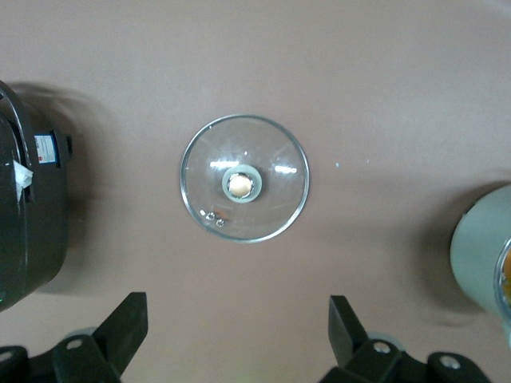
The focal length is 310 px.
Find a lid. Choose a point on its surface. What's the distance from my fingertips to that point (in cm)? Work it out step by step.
Where the fingertips would meet: pixel (238, 311), depth ≈ 16.4 cm
Lid: pixel (245, 167), depth ≈ 54.5 cm
Forward = object depth − fingertip depth = 54.5 − 16.4 = 38.1 cm
Right of the fingertips ≈ -1.2 cm
Down from the fingertips ≈ -11.0 cm
Straight-line distance = √(forward² + right² + down²) = √(38.1² + (-1.2)² + (-11.0)²) = 39.7 cm
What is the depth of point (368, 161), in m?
0.565
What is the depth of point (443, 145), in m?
0.554
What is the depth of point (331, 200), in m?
0.580
